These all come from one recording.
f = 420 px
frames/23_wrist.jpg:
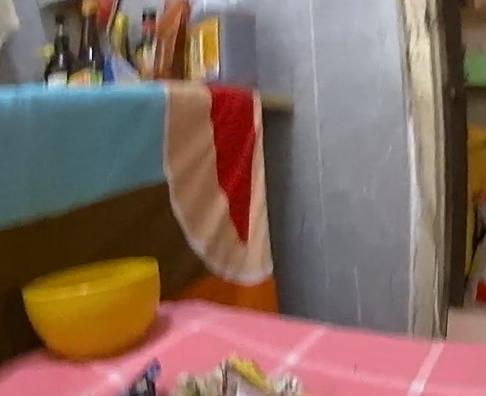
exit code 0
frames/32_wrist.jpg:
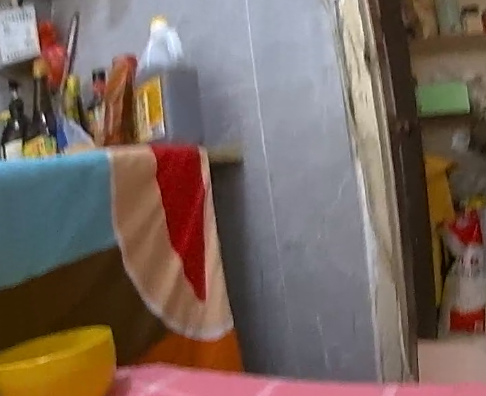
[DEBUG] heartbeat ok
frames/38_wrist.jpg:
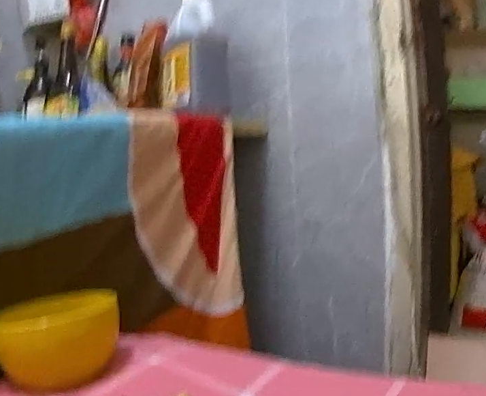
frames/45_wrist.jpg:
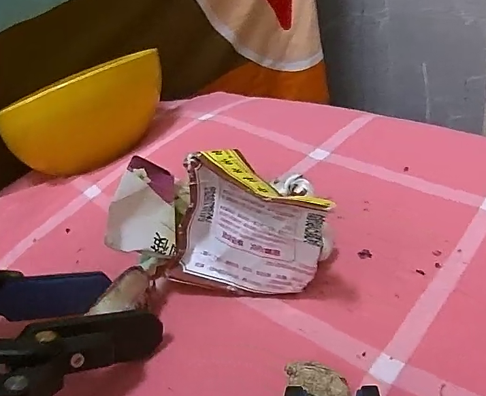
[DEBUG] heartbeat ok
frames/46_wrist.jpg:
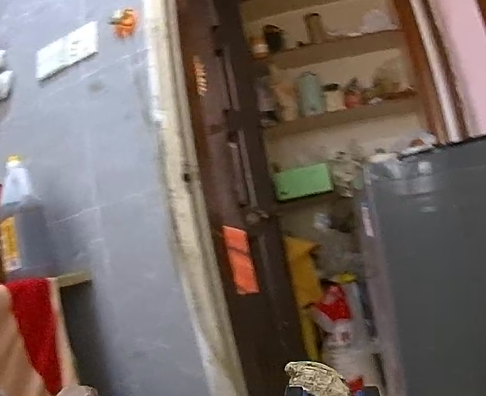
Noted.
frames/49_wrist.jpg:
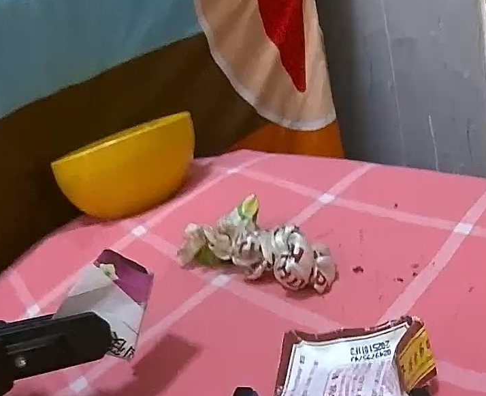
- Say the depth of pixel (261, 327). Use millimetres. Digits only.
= 198
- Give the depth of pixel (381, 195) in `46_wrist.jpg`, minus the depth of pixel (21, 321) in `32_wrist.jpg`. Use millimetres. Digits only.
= 652
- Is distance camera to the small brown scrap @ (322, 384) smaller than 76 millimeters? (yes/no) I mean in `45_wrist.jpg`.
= No.
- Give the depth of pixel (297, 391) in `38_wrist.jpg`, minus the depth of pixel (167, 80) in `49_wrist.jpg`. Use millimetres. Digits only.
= -158
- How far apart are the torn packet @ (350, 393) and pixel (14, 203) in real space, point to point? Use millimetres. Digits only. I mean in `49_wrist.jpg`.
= 364
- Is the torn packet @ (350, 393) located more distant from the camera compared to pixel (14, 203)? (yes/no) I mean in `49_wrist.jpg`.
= No.
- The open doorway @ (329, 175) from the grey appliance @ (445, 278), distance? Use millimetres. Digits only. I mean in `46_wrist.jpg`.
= 938
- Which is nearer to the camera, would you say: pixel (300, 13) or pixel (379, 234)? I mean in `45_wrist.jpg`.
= pixel (379, 234)
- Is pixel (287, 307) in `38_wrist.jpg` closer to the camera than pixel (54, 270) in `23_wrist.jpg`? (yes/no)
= No.
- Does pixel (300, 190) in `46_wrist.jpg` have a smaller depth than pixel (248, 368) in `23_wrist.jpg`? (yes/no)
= No.
